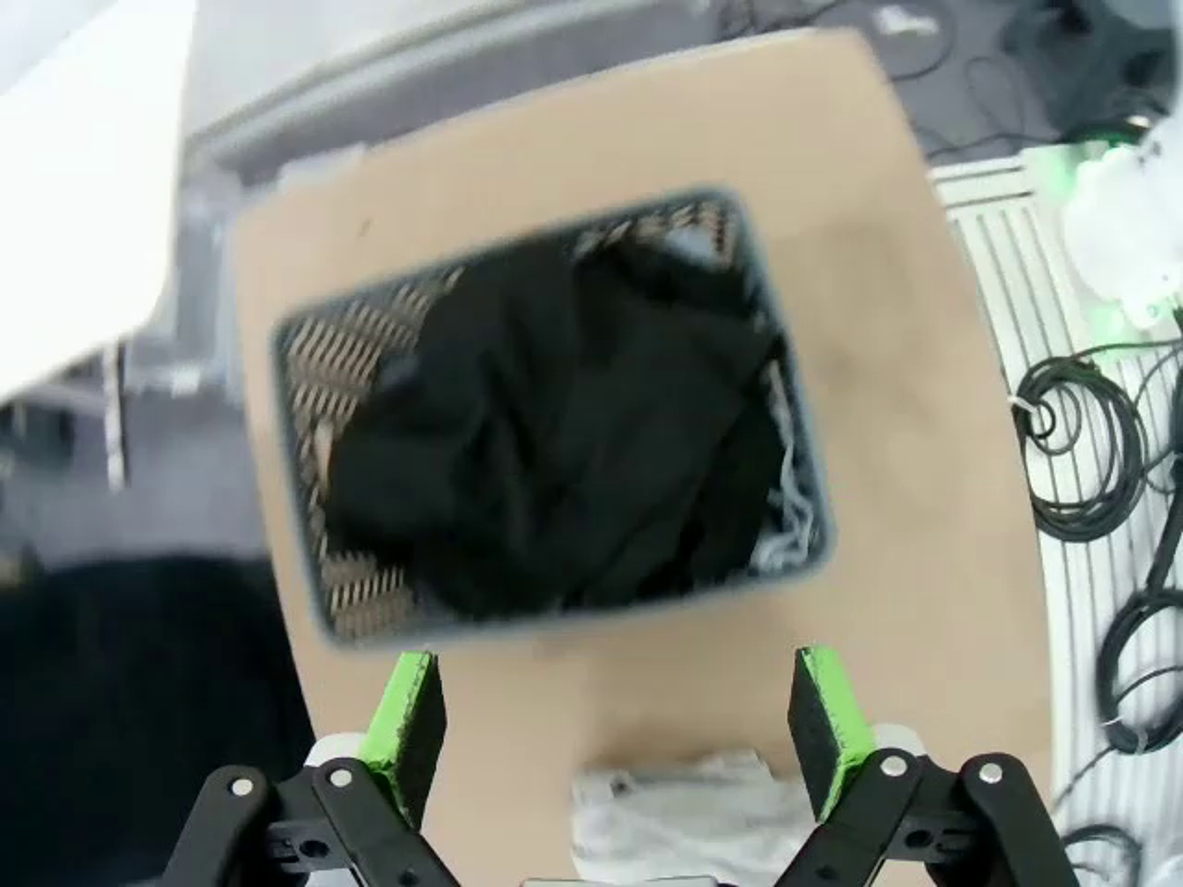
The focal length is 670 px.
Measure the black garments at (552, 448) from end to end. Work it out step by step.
Real span ≈ 19.7 cm
Endpoints: (542, 239), (561, 606)
Span in pixels = √((561 - 542)² + (606 - 239)²) = 367 px
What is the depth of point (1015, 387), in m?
0.553
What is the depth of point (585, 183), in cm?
49.5
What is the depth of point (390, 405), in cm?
36.9
